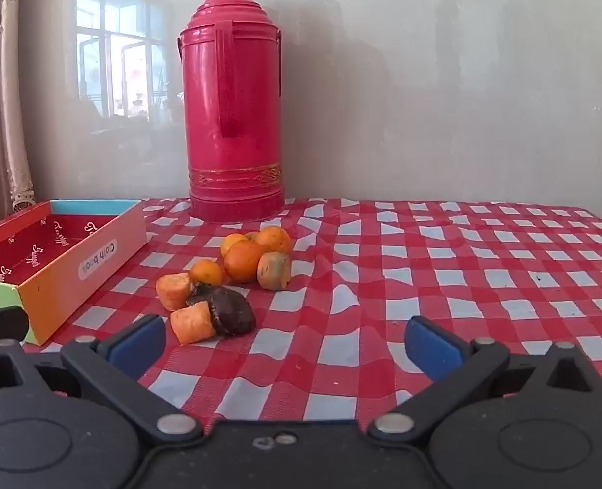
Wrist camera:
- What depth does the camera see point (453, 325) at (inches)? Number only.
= 11
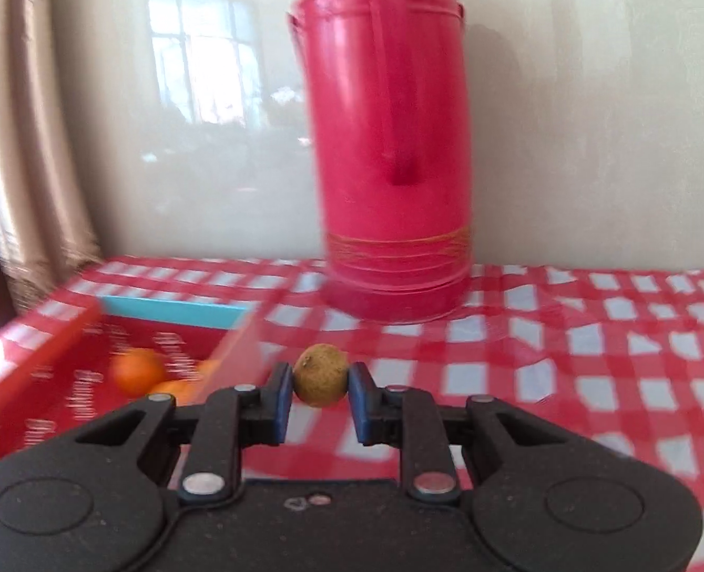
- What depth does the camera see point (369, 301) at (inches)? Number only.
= 14
